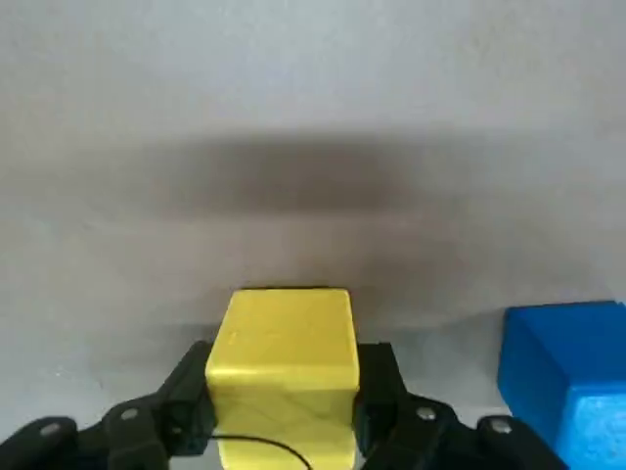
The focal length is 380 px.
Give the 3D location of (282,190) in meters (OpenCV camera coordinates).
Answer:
(-0.013, -0.019, 0.151)

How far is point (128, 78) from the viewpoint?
13.5cm

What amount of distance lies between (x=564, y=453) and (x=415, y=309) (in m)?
0.073

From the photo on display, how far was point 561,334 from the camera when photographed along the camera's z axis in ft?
0.487

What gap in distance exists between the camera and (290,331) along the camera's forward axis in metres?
0.131

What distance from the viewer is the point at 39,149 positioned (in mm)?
145

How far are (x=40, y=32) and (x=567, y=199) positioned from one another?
20.5cm

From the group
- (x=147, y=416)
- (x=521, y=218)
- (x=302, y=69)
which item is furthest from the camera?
(x=521, y=218)

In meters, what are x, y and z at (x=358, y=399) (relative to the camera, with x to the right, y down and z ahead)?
(0.012, 0.047, 0.110)

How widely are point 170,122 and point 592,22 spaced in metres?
0.152

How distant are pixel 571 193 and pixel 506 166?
30mm

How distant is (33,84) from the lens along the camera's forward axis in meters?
0.137

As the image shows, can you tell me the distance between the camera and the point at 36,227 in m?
0.158

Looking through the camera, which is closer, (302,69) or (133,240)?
(302,69)

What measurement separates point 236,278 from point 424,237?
82mm

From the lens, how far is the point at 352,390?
11.2 cm

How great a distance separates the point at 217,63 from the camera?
0.437 ft

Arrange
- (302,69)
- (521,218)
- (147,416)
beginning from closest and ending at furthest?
1. (147,416)
2. (302,69)
3. (521,218)

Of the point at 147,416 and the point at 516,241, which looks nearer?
the point at 147,416

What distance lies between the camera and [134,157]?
146 mm

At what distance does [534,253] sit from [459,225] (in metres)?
0.036

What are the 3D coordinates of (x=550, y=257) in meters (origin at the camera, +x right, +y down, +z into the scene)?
(0.100, 0.008, 0.161)

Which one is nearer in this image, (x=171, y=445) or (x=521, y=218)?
(x=171, y=445)
